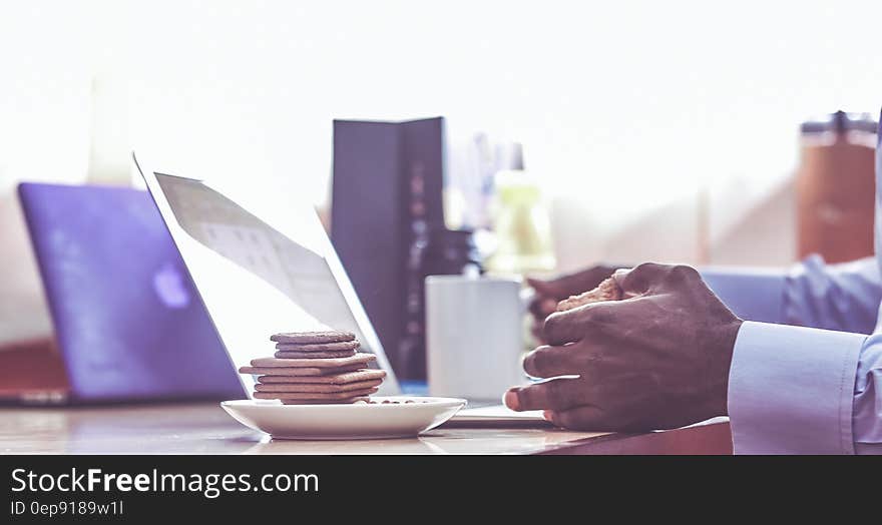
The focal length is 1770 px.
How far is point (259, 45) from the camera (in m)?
3.048
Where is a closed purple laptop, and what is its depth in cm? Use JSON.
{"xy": [122, 298], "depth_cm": 161.8}
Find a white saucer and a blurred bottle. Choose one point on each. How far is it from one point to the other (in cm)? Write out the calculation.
White saucer: pixel (345, 418), depth ≈ 110.7 cm
Blurred bottle: pixel (519, 219), depth ≈ 276.4 cm
Offset in the image plane ≈ 24.5 cm
Depth offset = 276.4 - 110.7 = 165.7 cm
Total distance = √(offset in the image plane² + depth offset²) = √(24.5² + 165.7²) = 167.5 cm
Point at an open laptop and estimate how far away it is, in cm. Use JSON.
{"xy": [268, 269], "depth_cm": 133.9}
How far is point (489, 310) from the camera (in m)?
1.492
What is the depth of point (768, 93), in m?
3.226
